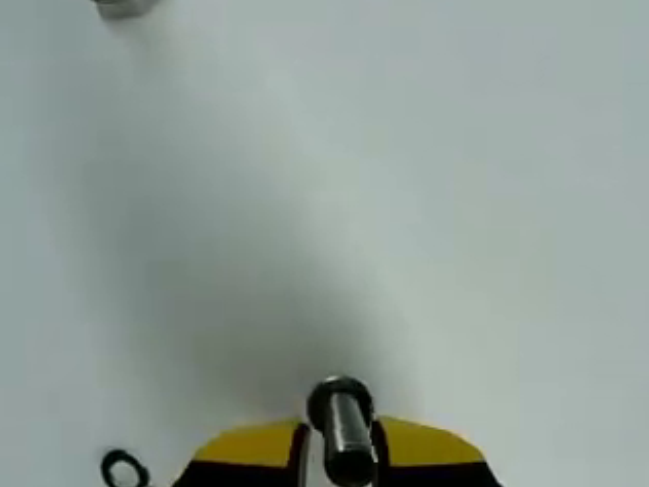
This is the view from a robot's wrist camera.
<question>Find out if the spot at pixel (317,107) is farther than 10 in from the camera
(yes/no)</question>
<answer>no</answer>
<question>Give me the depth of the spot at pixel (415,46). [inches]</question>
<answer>about 5.7 in</answer>
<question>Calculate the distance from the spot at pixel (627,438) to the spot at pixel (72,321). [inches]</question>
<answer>about 8.0 in</answer>
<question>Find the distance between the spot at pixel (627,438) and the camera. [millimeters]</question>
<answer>about 120 mm</answer>
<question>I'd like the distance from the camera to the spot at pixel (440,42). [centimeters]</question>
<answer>about 14.6 cm</answer>
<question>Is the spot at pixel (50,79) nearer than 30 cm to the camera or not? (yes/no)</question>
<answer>yes</answer>
